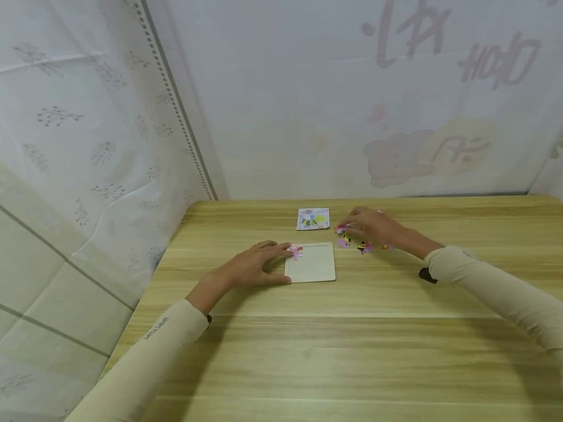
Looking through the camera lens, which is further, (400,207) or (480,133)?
(400,207)

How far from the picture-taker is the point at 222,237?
2.284 ft

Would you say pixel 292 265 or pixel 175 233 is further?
pixel 175 233

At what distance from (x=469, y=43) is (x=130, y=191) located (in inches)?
27.43

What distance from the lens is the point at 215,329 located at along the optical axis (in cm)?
53.9

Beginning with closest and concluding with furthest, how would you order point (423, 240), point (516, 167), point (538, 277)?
point (423, 240) → point (538, 277) → point (516, 167)

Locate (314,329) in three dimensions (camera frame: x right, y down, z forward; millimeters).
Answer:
(64, 245, 507)

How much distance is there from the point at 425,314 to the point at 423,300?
0.032m

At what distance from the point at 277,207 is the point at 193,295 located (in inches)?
14.01

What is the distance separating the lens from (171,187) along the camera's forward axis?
68.0 centimetres

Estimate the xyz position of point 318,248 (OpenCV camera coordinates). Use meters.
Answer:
(0.087, 0.099, 0.640)

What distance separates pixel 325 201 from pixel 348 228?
0.137 m

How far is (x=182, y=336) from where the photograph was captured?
1.368 ft

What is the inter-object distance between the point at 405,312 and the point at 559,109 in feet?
1.866

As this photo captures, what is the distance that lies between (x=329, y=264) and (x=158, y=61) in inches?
21.41

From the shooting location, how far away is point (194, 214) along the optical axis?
0.773 meters

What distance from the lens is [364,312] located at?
0.512 metres

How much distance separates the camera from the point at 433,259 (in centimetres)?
43.9

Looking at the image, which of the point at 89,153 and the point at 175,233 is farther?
the point at 175,233

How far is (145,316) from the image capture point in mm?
589

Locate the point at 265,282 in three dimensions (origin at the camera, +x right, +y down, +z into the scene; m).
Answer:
(-0.031, 0.162, 0.562)

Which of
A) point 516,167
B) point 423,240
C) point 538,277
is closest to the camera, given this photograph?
point 423,240

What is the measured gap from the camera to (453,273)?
0.410m
